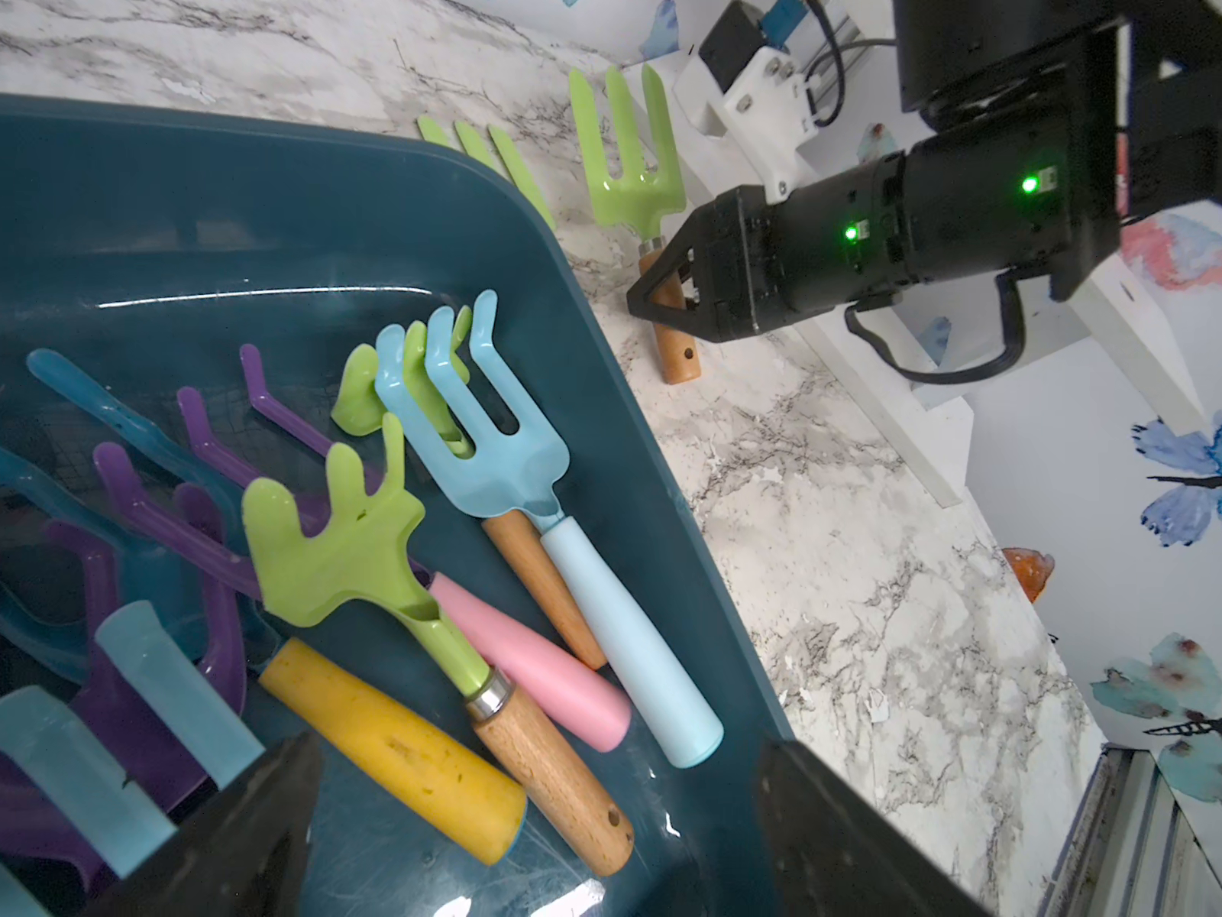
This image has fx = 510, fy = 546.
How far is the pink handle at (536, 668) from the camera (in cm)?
20.9
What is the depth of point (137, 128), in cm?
15.8
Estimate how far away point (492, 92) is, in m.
0.37
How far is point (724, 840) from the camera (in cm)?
22.0
